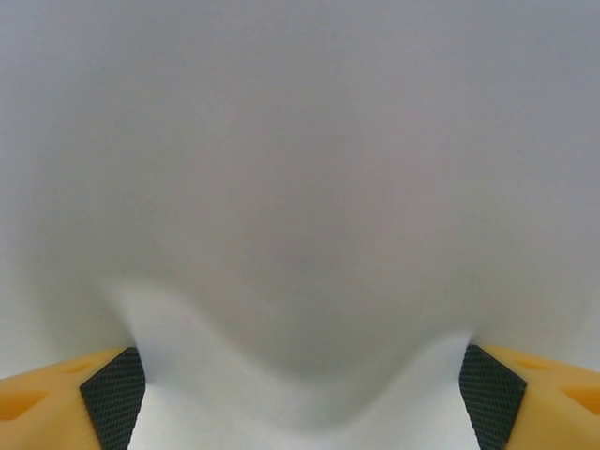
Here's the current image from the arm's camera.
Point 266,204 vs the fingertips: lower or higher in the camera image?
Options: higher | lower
higher
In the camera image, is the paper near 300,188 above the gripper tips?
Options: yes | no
yes
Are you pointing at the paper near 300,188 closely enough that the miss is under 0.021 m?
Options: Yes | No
No
